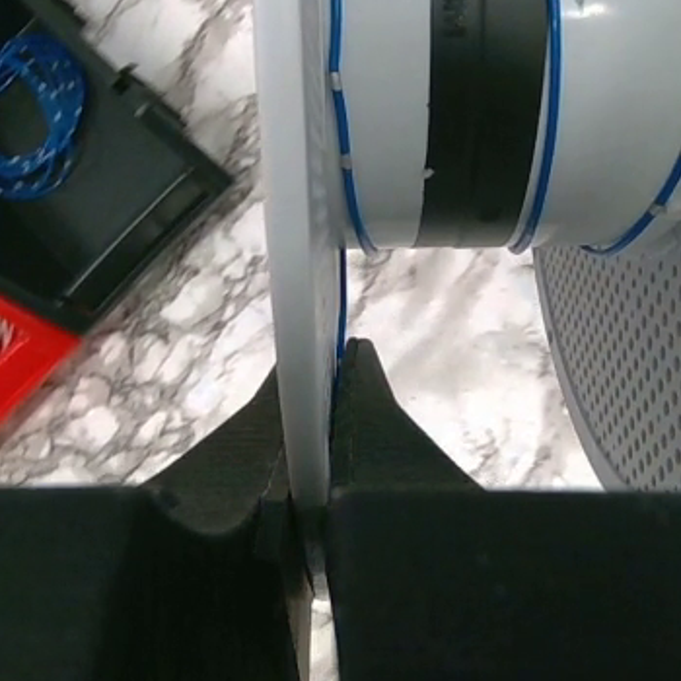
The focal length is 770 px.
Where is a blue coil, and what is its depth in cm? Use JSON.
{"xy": [35, 63], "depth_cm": 44.5}
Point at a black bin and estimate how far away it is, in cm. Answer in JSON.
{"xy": [61, 253], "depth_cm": 43.8}
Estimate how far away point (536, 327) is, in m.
0.405
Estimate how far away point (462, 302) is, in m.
0.411
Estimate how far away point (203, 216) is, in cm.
43.3
